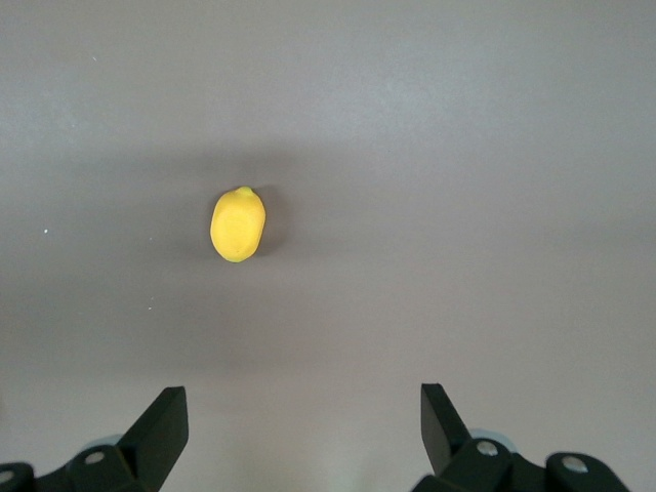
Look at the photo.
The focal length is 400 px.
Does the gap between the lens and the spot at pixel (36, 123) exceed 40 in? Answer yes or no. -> no
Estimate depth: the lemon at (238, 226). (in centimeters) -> 45.7 cm
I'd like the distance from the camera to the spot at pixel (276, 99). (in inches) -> 18.3 in
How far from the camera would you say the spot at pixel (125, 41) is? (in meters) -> 0.446 m
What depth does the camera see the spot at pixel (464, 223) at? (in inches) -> 20.1 in
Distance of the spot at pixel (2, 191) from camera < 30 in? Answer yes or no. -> yes
